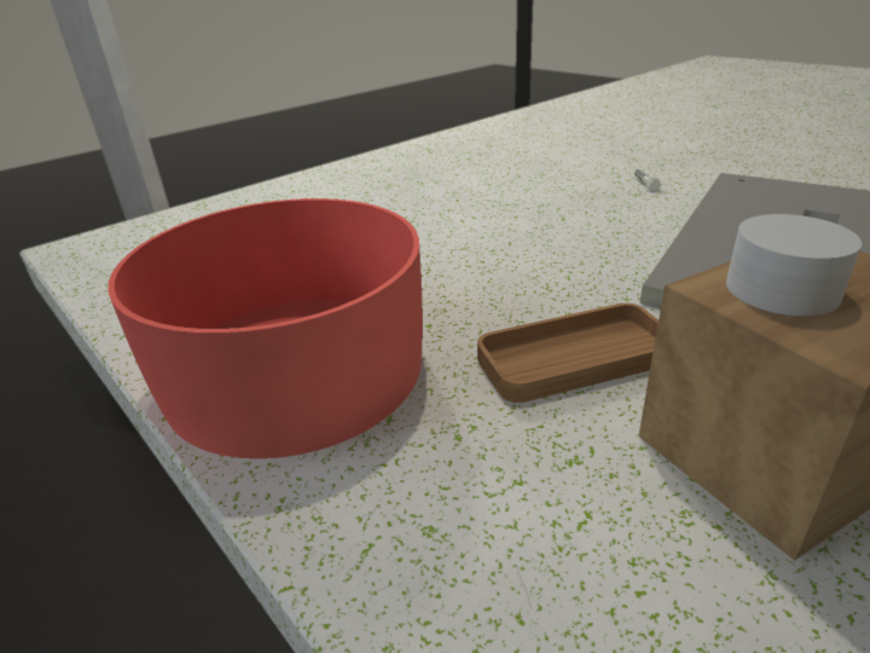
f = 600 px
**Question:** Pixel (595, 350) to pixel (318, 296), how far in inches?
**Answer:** 5.9

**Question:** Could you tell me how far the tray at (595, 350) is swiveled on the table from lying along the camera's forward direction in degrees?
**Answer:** 74

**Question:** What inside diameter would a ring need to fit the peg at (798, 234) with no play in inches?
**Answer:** 1.3

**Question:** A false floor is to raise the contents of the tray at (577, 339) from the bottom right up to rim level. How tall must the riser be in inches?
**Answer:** 0.3

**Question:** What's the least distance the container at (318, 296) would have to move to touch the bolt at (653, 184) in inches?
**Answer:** 9.8

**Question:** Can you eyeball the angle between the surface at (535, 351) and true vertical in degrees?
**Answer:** 90

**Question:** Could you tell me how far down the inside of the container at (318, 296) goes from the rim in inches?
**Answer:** 2.2

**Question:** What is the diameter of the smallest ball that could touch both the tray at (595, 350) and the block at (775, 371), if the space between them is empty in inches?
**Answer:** 1.1

